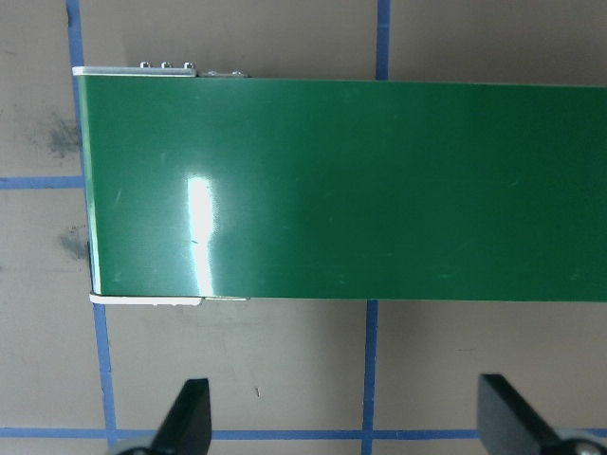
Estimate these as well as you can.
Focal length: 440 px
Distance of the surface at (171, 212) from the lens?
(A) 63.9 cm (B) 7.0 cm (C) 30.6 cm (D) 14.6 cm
C
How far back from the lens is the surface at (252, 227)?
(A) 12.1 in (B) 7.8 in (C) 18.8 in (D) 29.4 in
A
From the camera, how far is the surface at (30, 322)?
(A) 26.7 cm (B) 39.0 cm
B
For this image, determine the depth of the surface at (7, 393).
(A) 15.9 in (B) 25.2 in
A
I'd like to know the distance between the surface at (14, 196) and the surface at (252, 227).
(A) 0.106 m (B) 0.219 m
B
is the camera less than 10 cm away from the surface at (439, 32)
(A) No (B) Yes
A
